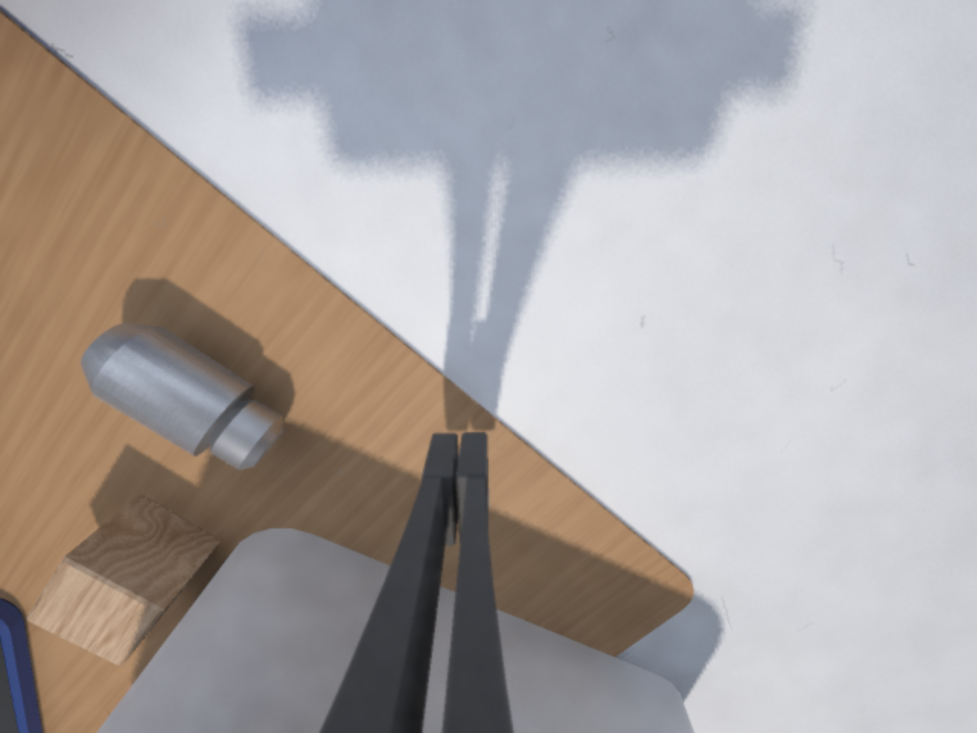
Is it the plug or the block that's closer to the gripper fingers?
From the fingertips, the nearer of the plug and the block is the plug.
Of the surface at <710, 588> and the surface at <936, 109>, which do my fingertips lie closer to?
The hand is nearer to either the surface at <710, 588> or the surface at <936, 109>, and that one is the surface at <710, 588>.
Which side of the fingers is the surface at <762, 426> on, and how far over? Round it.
To be in line with the surface at <762, 426>, the fingertips should slide 4 inches to the right.
